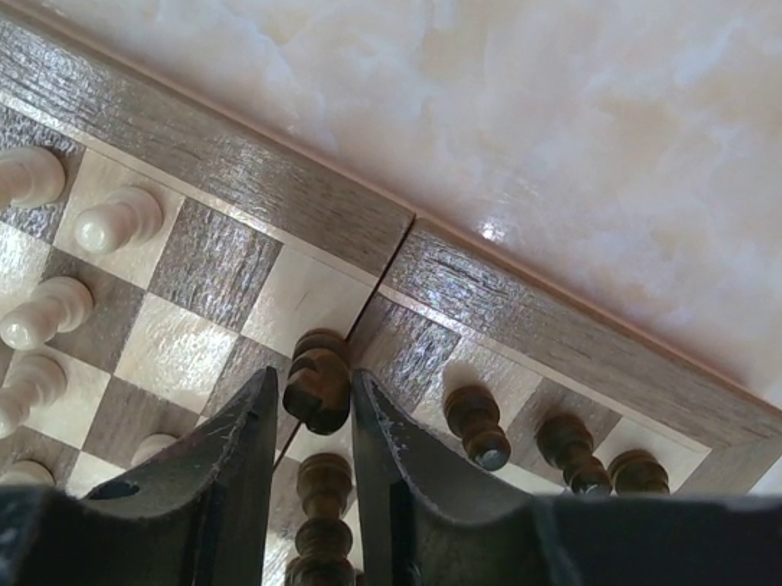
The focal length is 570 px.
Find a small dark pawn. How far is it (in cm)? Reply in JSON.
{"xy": [470, 409], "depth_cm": 16.3}
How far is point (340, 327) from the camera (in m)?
0.17
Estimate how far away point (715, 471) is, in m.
0.18
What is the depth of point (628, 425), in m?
0.18
